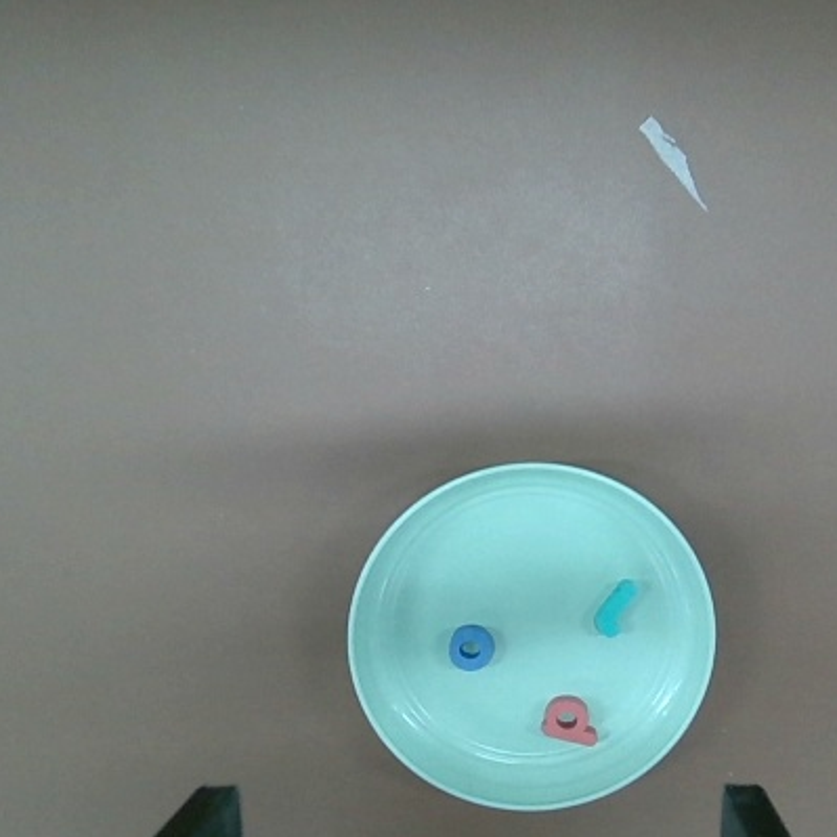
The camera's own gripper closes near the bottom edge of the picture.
1. pointing at the white paper scrap at (674, 162): required horizontal and vertical move
In mm, please.
82 to the right and 212 up
2. How far is the white paper scrap at (674, 162) beyond where the jaws currently end, along the gripper axis? In mm, please. Just the number.
278
